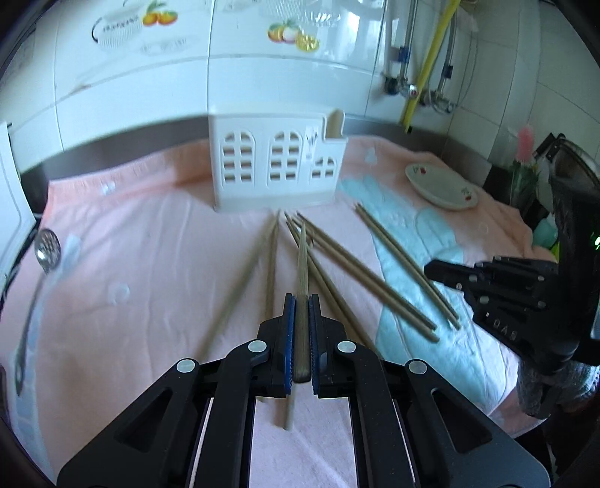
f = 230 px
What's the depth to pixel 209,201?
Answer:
Roughly 334 mm.
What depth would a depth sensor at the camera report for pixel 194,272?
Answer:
Roughly 233 mm.
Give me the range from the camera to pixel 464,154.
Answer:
Roughly 498 mm.
